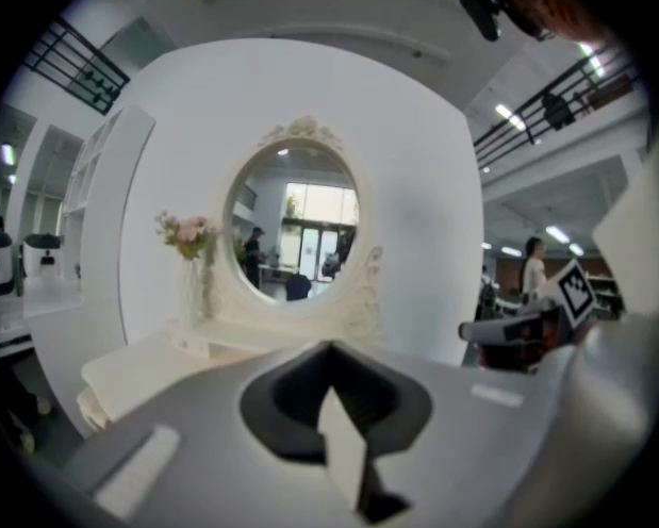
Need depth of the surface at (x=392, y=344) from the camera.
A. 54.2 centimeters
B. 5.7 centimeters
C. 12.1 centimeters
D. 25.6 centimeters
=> A
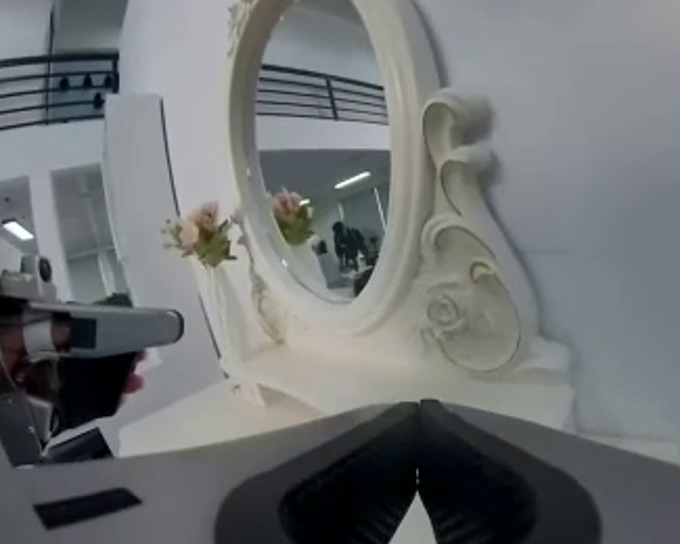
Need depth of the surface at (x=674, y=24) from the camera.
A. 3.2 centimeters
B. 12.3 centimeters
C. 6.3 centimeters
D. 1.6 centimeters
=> B
